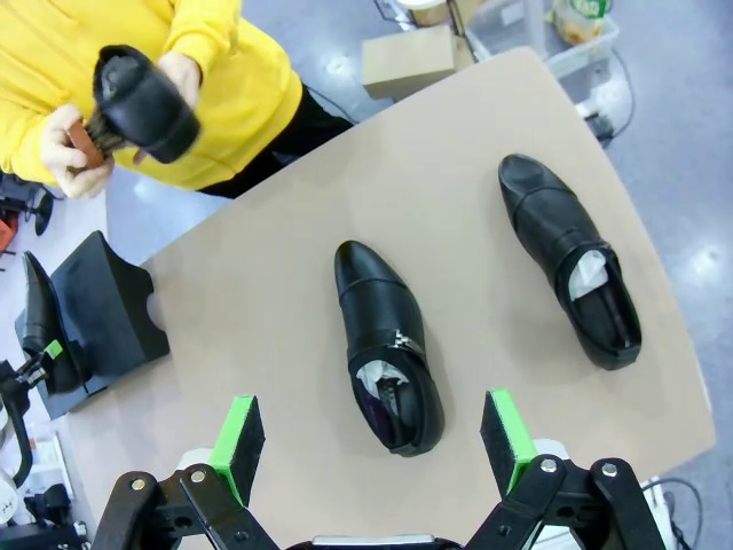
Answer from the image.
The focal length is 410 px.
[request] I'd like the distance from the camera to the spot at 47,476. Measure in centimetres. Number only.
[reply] 217.9
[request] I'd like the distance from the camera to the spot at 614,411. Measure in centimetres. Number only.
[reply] 41.1
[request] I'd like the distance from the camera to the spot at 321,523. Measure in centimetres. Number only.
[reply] 52.6
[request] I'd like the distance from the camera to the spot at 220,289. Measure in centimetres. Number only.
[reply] 63.1
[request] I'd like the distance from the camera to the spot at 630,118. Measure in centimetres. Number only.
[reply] 122.0
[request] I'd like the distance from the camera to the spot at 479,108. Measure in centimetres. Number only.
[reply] 51.3
